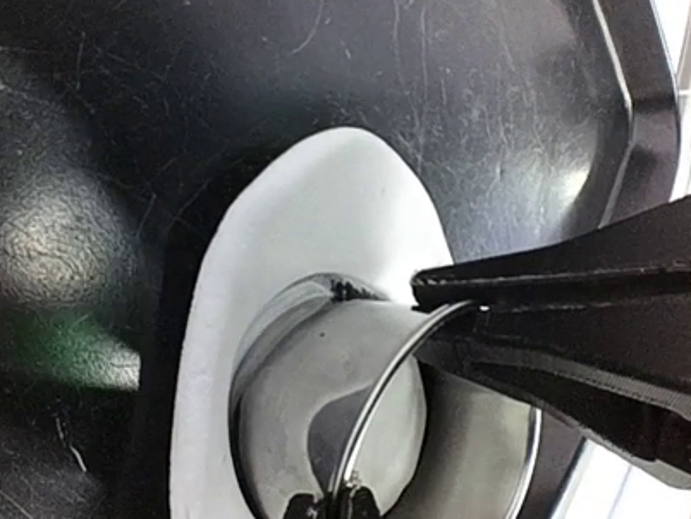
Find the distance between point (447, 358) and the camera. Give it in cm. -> Maybe 12.5 centimeters.
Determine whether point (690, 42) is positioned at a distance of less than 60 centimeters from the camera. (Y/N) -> Y.
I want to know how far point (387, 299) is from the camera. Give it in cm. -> Roughly 13.2 centimeters from the viewpoint.
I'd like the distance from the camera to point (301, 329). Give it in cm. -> About 11.5 centimeters from the camera.
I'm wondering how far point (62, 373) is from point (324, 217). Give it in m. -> Roughly 0.059 meters.
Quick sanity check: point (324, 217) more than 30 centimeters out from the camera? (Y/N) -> N.
